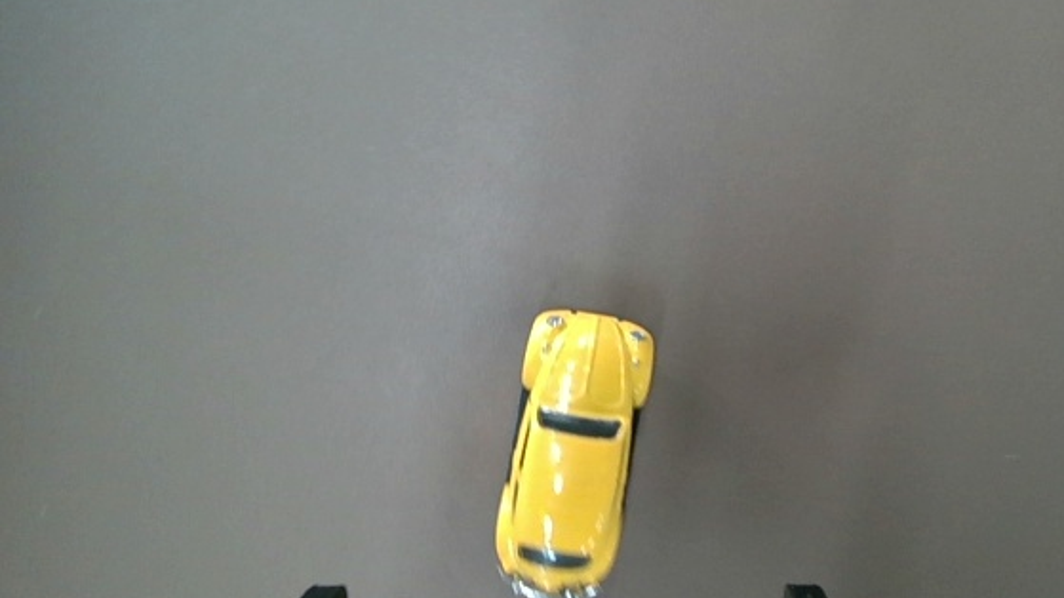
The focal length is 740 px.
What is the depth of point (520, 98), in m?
0.280
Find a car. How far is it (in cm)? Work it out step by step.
Location: (570, 454)
Endpoints: (514, 447), (628, 466)
Size in pixels = sqrt((628 - 514)**2 + (466 - 447)**2) = 116 px
Actual size ~ 4.2 cm
Depth = focal length * actual size / size in pixels = 740 * 4.2 / 116 = 26.8 cm
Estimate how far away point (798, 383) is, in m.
0.293
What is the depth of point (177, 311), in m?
0.278
